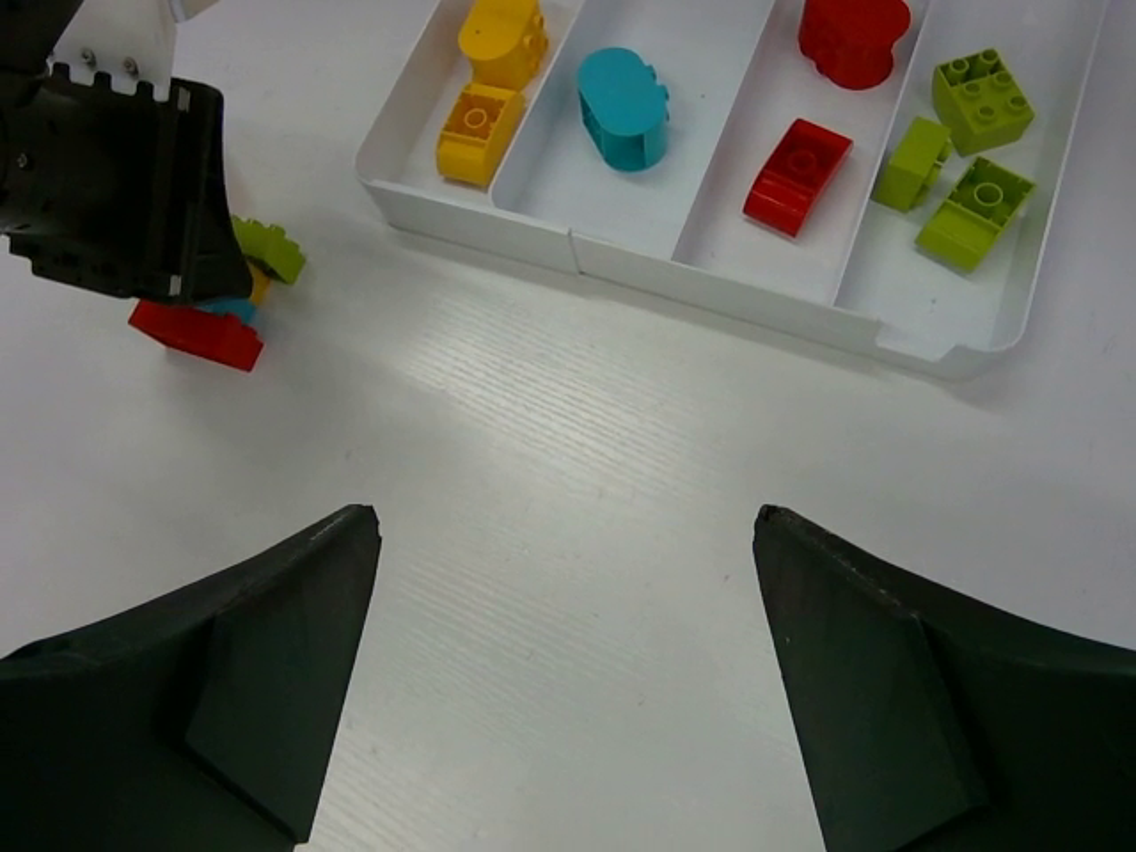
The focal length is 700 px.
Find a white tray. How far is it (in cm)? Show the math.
Pixel: (849, 284)
Edge pixels: (423, 33), (1055, 196)
Size in pixels = √((1055 − 423)² + (196 − 33)²) = 653 px
Real size ≈ 34.7 cm
Depth = focal length × real size ÷ size in pixels = 700 × 34.7 ÷ 653 = 37.2 cm
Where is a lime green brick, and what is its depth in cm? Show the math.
Pixel: (909, 176)
Edge pixels: (892, 154), (938, 177)
Size in pixels = √((938 − 892)² + (177 − 154)²) = 51 px
Real size ≈ 2.5 cm
Depth = focal length × real size ÷ size in pixels = 700 × 2.5 ÷ 51 = 34.3 cm
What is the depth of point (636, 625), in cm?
32.4
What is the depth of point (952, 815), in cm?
7.2
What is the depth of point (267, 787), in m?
0.10
